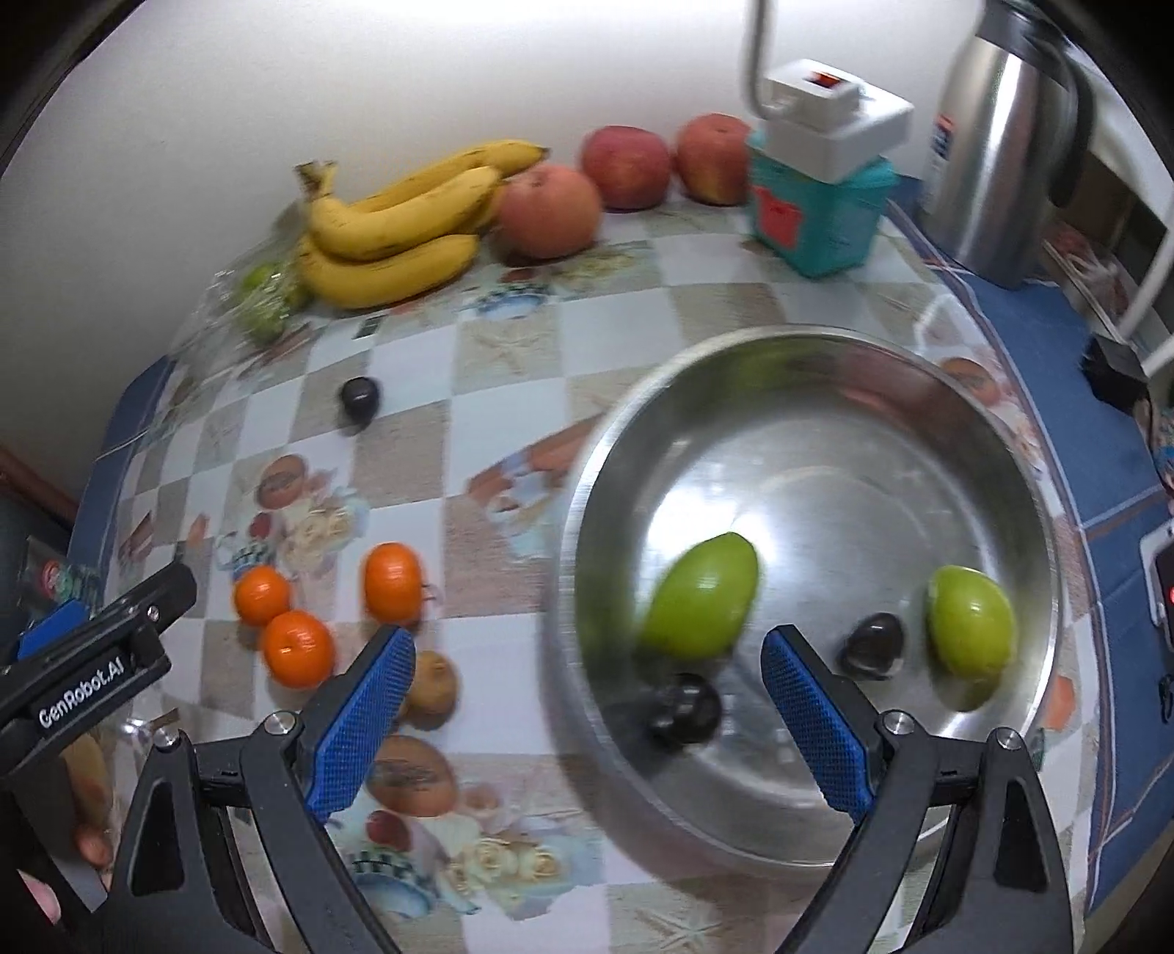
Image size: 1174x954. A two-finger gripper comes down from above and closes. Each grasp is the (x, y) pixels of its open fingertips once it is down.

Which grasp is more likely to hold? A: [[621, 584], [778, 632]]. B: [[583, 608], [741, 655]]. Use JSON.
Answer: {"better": "A", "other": "blocked"}

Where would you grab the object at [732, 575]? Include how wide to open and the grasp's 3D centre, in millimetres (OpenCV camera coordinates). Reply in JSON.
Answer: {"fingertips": [[638, 572], [769, 630]], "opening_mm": 59, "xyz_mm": [48, 39, 173]}

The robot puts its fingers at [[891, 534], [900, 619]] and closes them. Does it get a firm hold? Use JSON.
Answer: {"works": false, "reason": "finger_hits_object"}

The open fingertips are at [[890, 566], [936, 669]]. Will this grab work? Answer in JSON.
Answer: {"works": false, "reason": "misses"}

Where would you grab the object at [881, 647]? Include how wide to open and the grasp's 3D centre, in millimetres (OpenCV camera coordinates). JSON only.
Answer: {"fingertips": [[857, 595], [872, 706]], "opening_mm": 48, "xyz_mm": [117, 61, 154]}

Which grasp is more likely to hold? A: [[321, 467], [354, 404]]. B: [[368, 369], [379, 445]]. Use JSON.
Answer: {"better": "B", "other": "finger_hits_object"}

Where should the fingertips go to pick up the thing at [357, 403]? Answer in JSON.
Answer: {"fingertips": [[340, 434], [396, 378]]}

